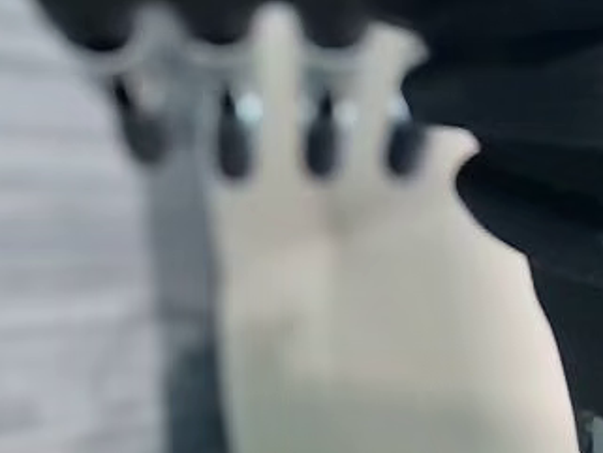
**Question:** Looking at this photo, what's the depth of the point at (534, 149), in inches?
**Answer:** 3.0 inches.

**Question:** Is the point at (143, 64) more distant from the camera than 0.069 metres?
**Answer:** Yes.

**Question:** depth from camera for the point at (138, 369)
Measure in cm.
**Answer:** 50.0 centimetres.

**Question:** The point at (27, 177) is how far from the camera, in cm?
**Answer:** 51.5 centimetres.

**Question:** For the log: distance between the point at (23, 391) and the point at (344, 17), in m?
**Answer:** 0.439 metres.

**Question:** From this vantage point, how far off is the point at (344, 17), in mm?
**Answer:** 109 millimetres.

